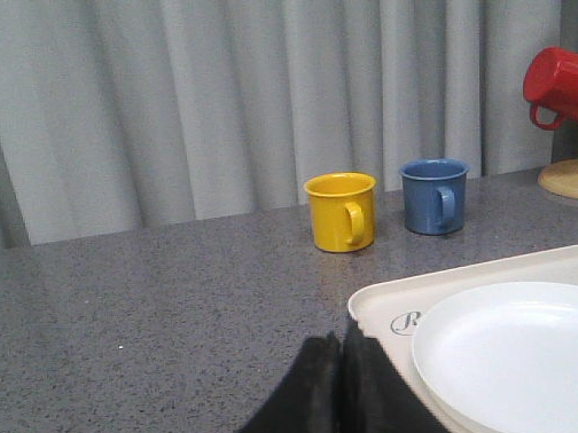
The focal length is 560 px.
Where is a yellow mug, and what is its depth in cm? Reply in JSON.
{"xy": [341, 195], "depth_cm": 57.6}
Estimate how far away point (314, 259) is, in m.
0.601
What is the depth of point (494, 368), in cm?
39.6
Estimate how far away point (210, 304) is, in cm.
52.3
